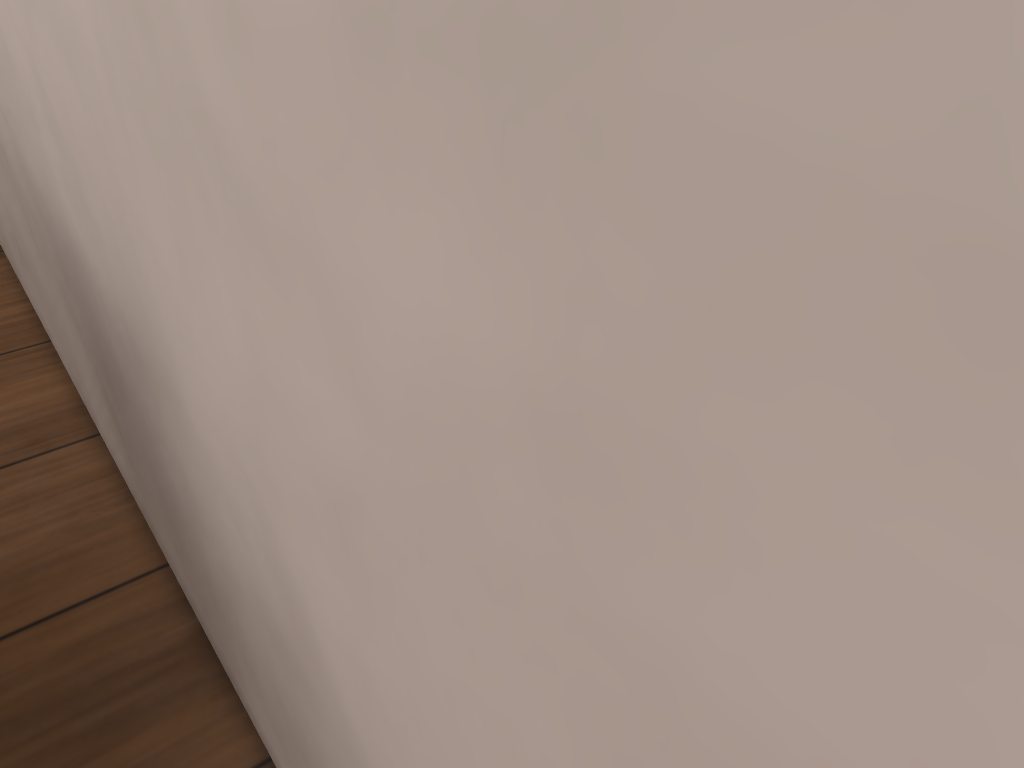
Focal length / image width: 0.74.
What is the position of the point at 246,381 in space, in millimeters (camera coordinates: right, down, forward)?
(-149, -1, 430)

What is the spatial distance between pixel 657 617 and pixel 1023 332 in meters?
0.113

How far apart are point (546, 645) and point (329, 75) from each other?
0.186 metres

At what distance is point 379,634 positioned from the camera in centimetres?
38.7

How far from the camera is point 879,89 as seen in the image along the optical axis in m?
0.103

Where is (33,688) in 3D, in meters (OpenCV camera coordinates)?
(-0.649, 0.413, 1.037)

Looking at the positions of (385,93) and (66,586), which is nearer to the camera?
(385,93)

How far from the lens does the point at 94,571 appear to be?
119.9 cm

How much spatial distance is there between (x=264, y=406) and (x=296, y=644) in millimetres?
245

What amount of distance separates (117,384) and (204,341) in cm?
55.2

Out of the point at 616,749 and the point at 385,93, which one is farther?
the point at 616,749

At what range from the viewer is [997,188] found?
96 mm

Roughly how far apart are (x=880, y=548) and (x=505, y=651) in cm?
16.7

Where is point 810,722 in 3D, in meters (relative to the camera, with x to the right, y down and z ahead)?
(0.061, 0.069, 0.156)

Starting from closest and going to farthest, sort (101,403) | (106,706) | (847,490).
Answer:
(847,490)
(106,706)
(101,403)

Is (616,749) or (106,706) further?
(106,706)

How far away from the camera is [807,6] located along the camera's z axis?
107 mm

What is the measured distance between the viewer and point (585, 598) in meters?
0.211

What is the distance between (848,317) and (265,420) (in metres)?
0.362

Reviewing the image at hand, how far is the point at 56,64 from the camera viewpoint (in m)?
0.565

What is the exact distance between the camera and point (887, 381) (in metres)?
0.117

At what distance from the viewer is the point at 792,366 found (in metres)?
0.130

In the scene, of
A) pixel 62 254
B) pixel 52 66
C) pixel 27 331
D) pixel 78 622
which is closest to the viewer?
pixel 52 66
